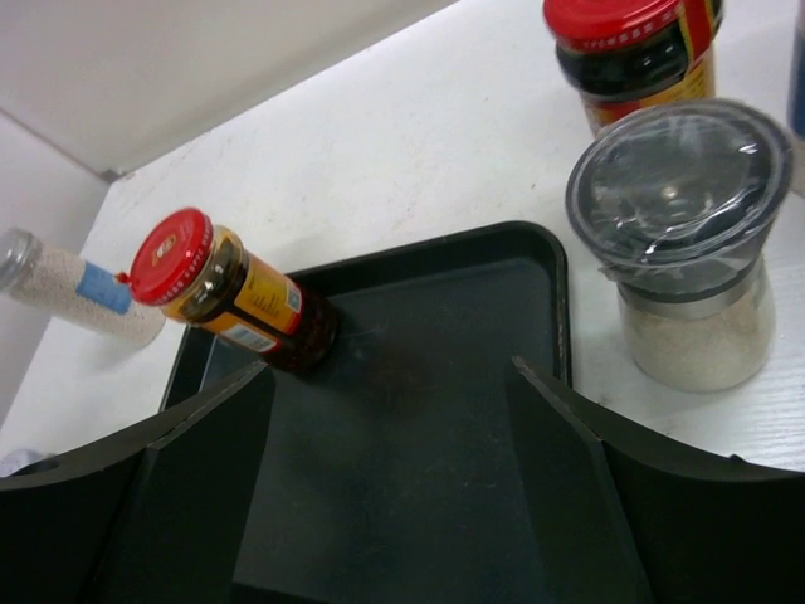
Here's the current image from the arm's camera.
How far are you from the silver-lidded jar near column 677, row 191? Measure from the fingertips.
A. 3.8 centimeters
B. 6.2 centimeters
C. 2.3 centimeters
D. 10.2 centimeters
D
